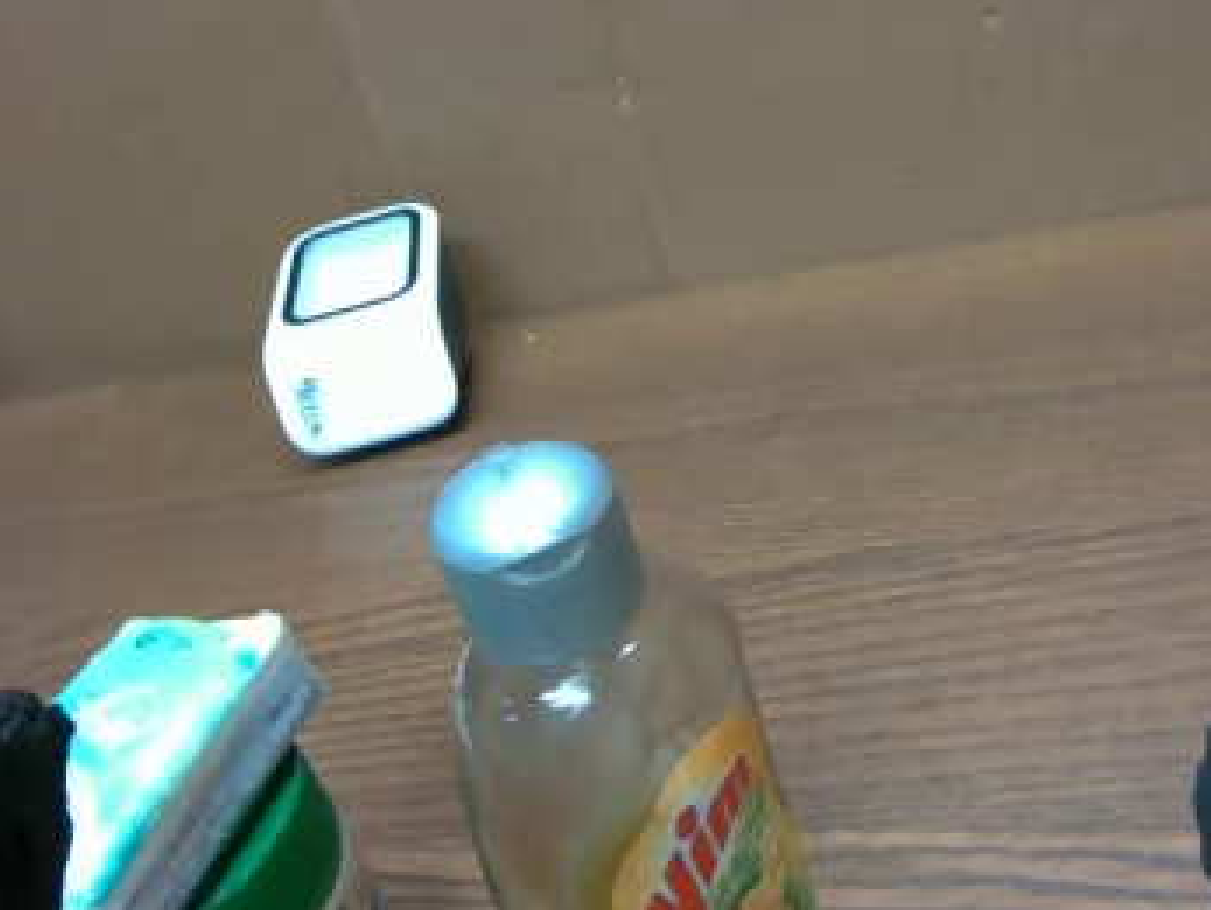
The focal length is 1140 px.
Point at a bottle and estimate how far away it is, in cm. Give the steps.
Location: (617, 778)
Opposite edges: (460, 769), (745, 683)
Size in pixels = √((745 - 460)² + (769 - 683)²) = 298 px
Real size ≈ 5.1 cm
Depth = focal length × real size / size in pixels = 1140 × 5.1 / 298 = 19.5 cm
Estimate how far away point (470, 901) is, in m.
0.314
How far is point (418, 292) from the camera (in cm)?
56.1
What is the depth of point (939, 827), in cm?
29.6
